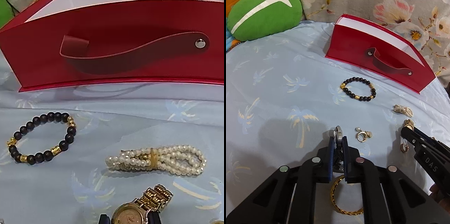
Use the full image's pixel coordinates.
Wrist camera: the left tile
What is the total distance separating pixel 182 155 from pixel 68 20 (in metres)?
0.17

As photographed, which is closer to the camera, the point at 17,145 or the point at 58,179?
the point at 58,179

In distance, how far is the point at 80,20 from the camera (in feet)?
0.67

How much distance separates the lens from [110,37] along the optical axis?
213 millimetres

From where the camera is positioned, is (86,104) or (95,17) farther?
(86,104)

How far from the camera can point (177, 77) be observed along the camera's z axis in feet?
0.76

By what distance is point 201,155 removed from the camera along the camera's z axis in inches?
5.73

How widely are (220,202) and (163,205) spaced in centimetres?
3.8

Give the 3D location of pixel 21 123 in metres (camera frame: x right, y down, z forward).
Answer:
(-0.096, 0.008, 0.222)

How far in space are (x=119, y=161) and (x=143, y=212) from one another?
1.74 inches

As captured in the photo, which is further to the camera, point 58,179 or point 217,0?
point 217,0

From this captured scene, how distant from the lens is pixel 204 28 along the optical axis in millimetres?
183

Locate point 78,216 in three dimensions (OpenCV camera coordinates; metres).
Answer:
(-0.023, 0.067, 0.131)

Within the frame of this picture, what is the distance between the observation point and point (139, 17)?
0.19 meters

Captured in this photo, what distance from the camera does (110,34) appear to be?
0.21 metres

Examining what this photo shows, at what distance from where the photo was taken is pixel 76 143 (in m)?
0.18

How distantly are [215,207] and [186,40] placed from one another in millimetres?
148

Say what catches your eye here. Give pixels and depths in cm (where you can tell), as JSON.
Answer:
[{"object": "pearl bracelet", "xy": [157, 159]}, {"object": "gold watch", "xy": [130, 221], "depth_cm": 10.9}, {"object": "black bead bracelet", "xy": [43, 141]}, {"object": "open red box", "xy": [146, 45], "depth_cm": 18.8}]
